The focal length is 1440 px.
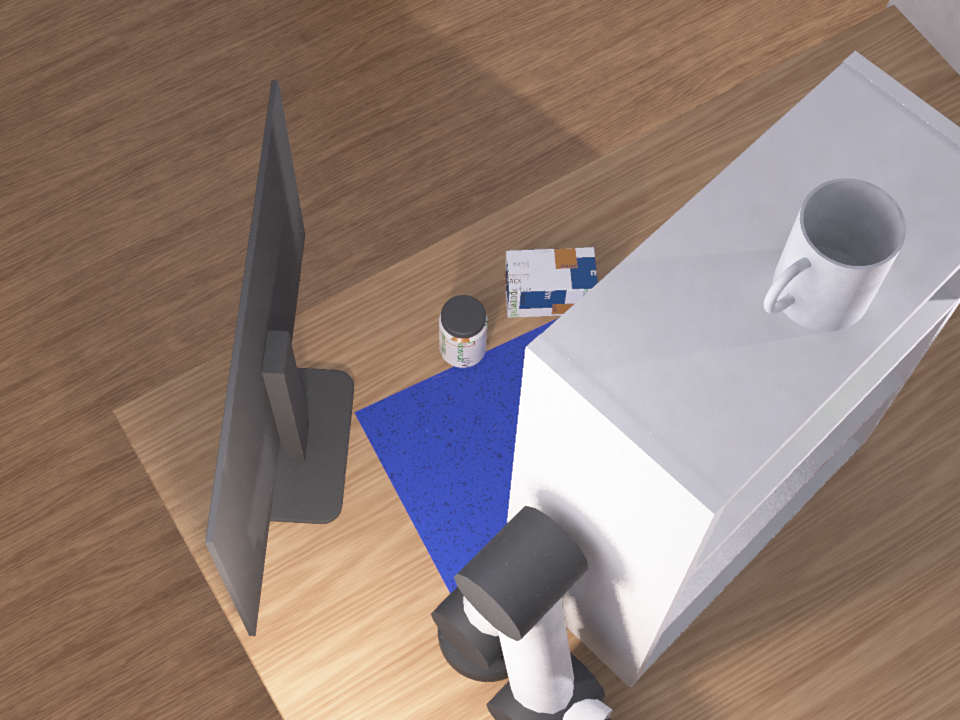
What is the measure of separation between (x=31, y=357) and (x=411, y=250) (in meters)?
0.833

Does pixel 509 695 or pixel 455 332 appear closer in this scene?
pixel 509 695

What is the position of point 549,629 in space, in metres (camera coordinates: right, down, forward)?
(0.074, 0.286, 1.528)

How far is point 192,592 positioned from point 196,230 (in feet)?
2.691

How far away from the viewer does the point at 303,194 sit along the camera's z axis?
319.6 cm

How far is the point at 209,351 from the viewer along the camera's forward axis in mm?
3022

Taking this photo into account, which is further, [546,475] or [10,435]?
[10,435]

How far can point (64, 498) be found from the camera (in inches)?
113.09

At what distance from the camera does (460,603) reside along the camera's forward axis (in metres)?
1.678

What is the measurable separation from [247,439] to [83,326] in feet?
5.163

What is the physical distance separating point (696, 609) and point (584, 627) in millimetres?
156

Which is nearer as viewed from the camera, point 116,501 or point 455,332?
point 455,332

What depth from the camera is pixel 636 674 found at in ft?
5.647

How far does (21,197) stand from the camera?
3.179m

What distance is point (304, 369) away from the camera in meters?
1.956

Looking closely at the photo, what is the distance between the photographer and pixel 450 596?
169.8 cm

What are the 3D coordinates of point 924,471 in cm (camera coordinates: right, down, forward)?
(59.3, 14.9, 191.8)
